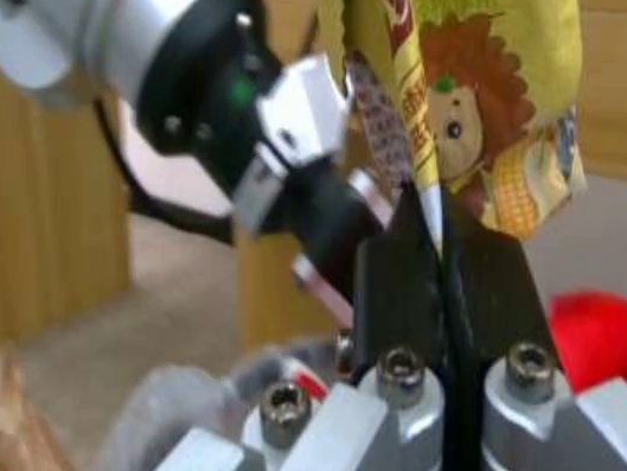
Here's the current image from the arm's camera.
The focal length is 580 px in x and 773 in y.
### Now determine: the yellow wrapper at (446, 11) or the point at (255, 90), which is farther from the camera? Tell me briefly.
I'd go with the point at (255, 90).

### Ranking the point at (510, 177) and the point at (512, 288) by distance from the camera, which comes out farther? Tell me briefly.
The point at (510, 177) sits farther back.

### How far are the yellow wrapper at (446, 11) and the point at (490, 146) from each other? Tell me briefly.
About 1.2 inches.

